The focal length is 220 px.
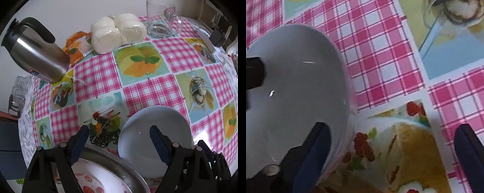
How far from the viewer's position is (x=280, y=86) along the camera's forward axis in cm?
16.8

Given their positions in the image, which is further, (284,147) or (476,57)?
(284,147)

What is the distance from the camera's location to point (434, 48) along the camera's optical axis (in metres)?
0.154

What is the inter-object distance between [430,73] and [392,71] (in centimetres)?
2.9

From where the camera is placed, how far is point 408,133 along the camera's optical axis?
0.487ft

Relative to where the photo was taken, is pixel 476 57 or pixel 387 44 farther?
pixel 387 44

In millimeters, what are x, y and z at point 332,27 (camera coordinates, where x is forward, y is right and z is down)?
(198, -31, -63)

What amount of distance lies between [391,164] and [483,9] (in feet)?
0.438

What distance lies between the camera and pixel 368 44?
0.178 meters

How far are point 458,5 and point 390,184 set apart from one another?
0.469 feet

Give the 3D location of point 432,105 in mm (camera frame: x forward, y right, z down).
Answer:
(146, 45, 7)

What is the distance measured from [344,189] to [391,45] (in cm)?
11.6

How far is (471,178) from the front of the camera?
0.283 feet

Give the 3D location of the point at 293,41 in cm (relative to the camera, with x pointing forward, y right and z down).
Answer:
(15.0, -5.2, -3.8)

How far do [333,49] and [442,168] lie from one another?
10.0 cm

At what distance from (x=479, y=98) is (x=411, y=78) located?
0.050 meters

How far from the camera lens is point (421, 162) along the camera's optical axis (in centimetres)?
14.0

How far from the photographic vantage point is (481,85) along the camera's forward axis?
0.134 meters

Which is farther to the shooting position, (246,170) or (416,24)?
(416,24)

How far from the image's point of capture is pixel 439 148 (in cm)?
13.7

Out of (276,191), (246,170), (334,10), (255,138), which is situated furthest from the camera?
(334,10)

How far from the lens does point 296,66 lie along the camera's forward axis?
0.161m

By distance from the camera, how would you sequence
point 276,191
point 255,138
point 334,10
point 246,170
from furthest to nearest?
point 334,10 > point 255,138 > point 246,170 > point 276,191
